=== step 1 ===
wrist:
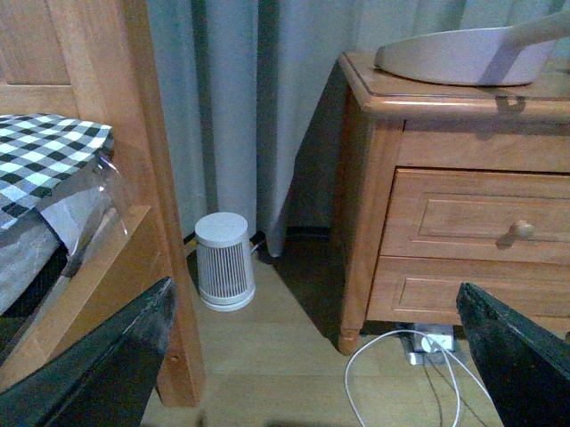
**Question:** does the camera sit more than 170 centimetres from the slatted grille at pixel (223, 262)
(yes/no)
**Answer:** no

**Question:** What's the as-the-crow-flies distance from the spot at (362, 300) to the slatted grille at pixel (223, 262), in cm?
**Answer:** 31.2

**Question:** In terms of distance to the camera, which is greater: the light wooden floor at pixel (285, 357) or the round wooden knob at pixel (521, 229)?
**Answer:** light wooden floor

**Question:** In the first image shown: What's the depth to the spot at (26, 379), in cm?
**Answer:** 6.8

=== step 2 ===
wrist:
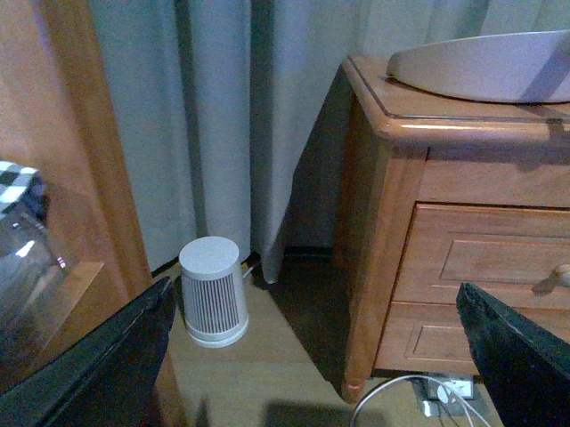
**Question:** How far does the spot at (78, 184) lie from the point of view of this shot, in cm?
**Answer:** 29.1

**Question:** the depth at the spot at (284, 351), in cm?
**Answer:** 71.6

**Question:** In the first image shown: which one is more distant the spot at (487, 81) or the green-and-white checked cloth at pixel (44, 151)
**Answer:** spot at (487, 81)

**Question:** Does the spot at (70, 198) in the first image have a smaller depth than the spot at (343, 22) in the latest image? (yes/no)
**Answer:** yes

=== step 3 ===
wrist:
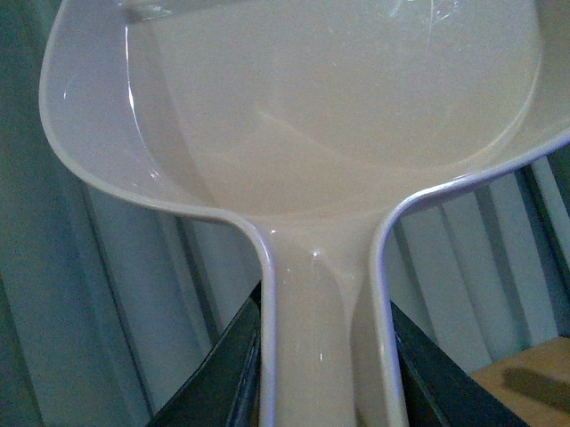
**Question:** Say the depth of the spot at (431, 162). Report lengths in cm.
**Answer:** 15.5

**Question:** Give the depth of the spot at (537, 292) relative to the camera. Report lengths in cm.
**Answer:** 68.8

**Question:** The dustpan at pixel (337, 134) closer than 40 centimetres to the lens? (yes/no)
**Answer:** yes

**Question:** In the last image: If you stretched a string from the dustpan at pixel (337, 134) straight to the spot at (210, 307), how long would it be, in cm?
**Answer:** 50.0

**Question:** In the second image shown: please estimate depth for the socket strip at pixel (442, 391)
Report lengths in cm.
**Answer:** 59.7

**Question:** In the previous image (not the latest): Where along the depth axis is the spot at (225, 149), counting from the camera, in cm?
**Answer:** 66.3

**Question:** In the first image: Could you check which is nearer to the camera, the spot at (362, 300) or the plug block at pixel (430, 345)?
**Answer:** spot at (362, 300)

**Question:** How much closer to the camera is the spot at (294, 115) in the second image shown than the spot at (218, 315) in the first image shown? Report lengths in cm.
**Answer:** 18.4

